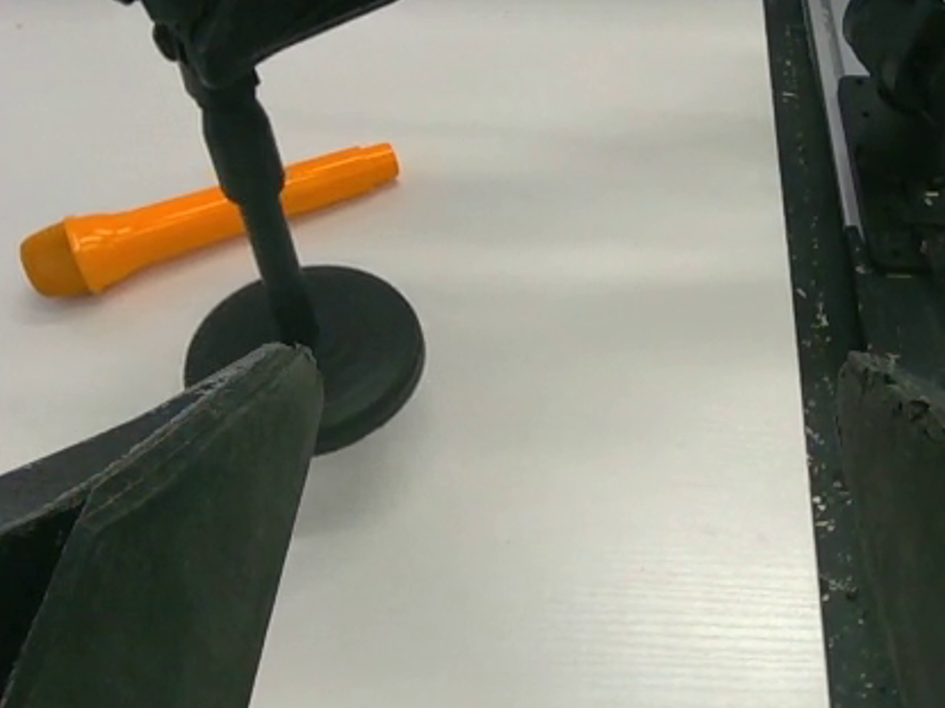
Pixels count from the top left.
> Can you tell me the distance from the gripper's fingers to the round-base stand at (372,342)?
Approximately 30.1 cm.
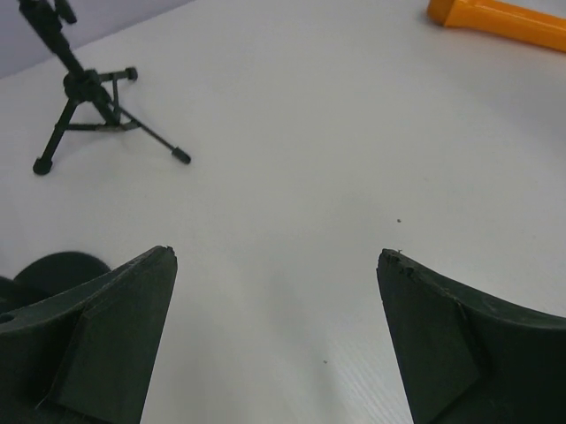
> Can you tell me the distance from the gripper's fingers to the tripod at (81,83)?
Approximately 31.5 cm.
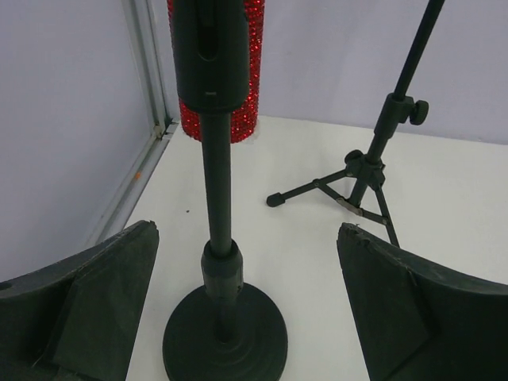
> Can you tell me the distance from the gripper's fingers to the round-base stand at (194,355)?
Approximately 16.5 cm.
